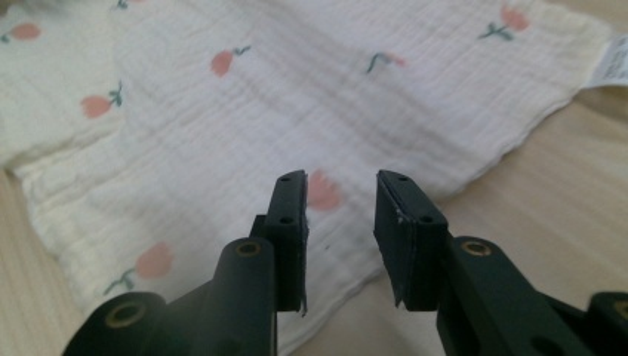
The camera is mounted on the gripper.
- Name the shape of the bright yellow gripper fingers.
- The gripper fingers are black, not yellow, and they look blocky and angular.
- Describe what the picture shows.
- A black two-fingered gripper is held over a white cloth with a pink floral print, lying on a light wood-look surface.
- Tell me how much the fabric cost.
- Can't tell from the photo.
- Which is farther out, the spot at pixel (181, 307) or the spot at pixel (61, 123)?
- the spot at pixel (61, 123)
